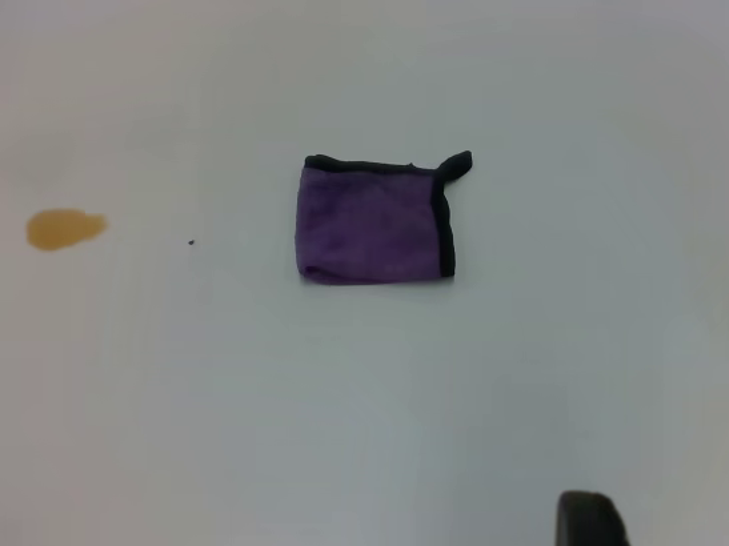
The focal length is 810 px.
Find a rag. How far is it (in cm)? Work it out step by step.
Location: (375, 223)
Edge pixels: (295, 221), (450, 216)
Span in the image = sqrt((450 - 295)^2 + (221 - 216)^2) = 155 px
Real span: about 11.2 cm
Distance = focal length * real span / span in the image = 810 * 11.2 / 155 = 58.5 cm
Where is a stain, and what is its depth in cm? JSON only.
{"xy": [63, 231], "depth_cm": 59.3}
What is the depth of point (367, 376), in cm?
53.5
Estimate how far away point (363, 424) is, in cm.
51.7
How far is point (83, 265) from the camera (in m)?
0.576
